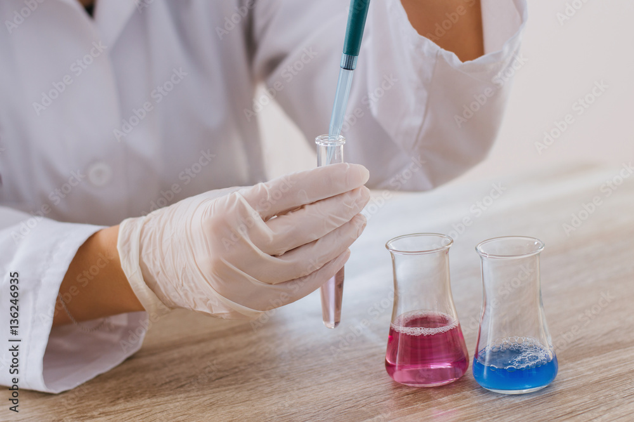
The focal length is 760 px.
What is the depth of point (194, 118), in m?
0.699
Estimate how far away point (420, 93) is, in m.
0.555
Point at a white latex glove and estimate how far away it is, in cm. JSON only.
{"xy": [246, 243], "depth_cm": 44.2}
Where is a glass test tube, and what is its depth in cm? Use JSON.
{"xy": [334, 283], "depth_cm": 47.2}
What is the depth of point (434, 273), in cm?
43.3
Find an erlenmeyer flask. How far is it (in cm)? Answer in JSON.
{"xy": [513, 318], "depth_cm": 41.6}
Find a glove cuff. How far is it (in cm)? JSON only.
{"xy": [134, 266], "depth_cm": 48.8}
